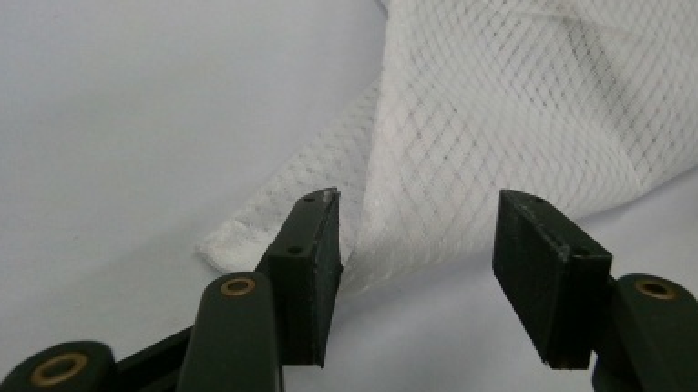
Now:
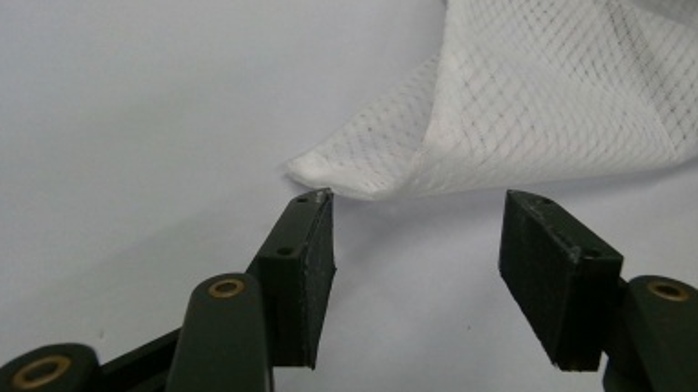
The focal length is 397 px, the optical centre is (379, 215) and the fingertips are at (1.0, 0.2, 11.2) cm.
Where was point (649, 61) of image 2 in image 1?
[612, 84]
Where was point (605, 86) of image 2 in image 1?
[565, 118]
